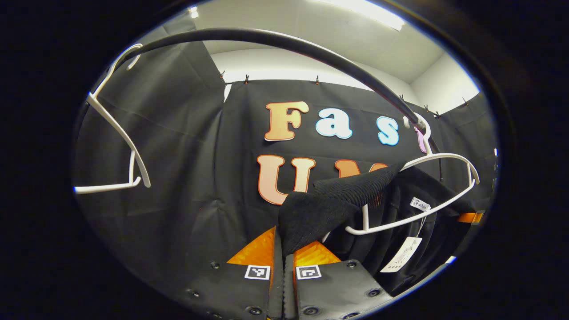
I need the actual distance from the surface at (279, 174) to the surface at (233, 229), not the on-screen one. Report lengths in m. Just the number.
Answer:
0.491
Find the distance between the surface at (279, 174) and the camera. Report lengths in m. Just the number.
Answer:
0.809
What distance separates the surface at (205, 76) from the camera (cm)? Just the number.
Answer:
65.8
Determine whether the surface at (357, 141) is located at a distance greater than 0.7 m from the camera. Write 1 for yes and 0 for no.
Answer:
1
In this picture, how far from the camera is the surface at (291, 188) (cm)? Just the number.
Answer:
78.7
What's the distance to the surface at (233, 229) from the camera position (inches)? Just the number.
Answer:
29.4
